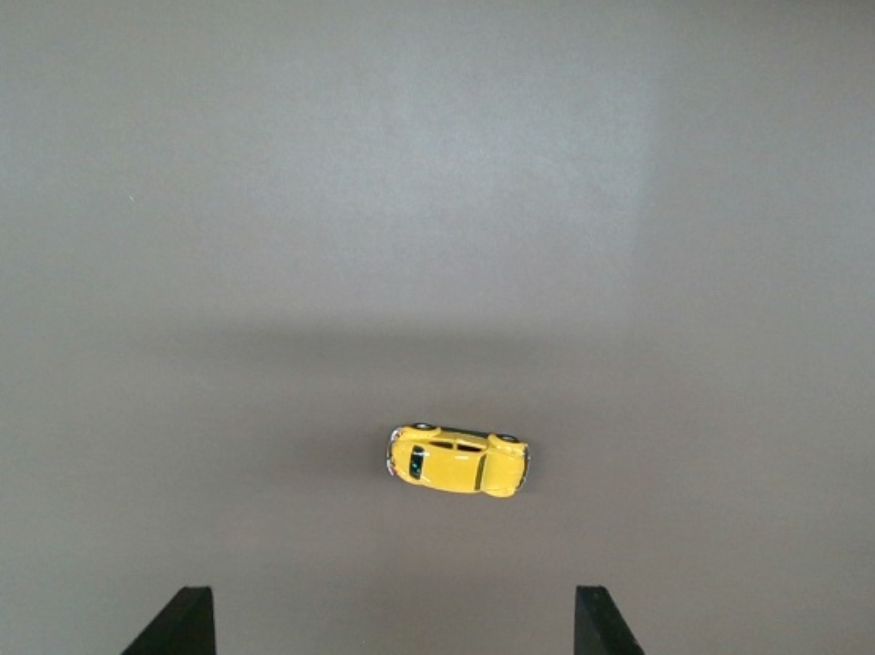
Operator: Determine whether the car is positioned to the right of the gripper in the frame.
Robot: yes
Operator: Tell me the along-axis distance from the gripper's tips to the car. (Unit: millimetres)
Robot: 296 mm
